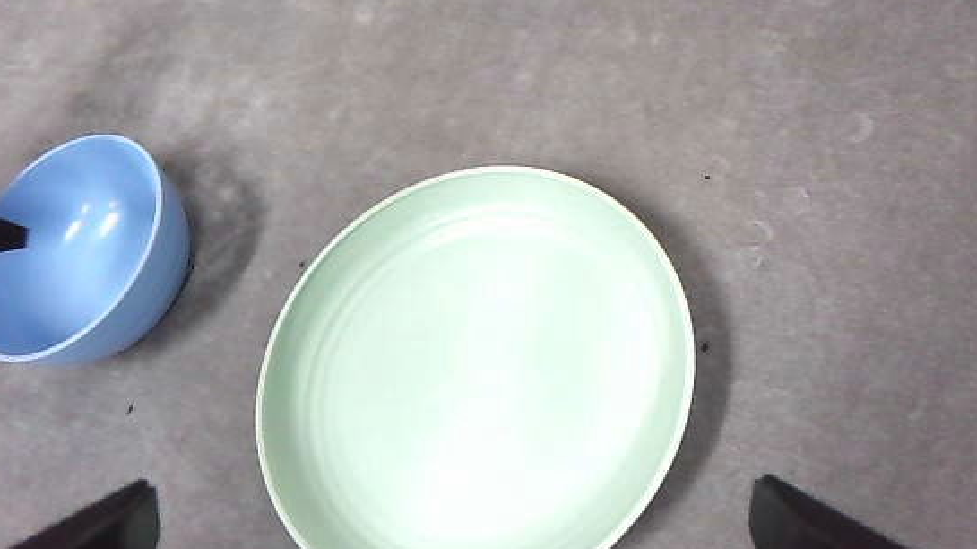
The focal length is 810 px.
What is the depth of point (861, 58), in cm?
35.9
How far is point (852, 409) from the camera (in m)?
0.305
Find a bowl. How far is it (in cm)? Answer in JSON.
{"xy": [61, 248], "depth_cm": 48.6}
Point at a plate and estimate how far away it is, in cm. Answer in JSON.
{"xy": [477, 386], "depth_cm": 36.2}
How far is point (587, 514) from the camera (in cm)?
31.6
